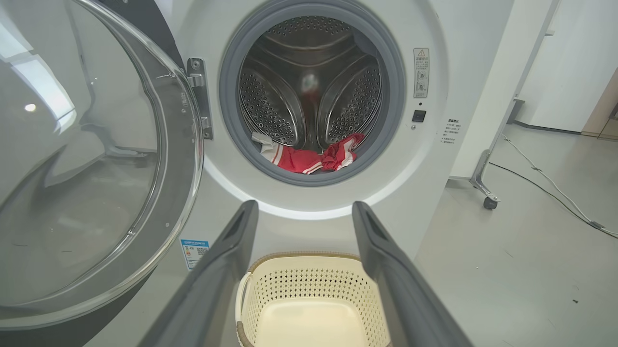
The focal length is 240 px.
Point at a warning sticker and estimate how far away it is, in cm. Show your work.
Location: (421, 52)
Edge pixels: (421, 48), (421, 97)
Size in pixels = 97 - 48 = 49 px
Actual size ≈ 7.6 cm
Distance from the camera = focal length * actual size / size in pixels = 240 * 7.6 / 49 = 37.2 cm
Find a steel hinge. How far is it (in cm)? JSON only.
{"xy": [196, 71], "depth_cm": 38.9}
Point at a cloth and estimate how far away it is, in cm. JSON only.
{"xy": [299, 160], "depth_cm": 51.9}
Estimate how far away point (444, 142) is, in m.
0.445
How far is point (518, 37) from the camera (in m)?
0.809
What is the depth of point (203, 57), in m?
0.382
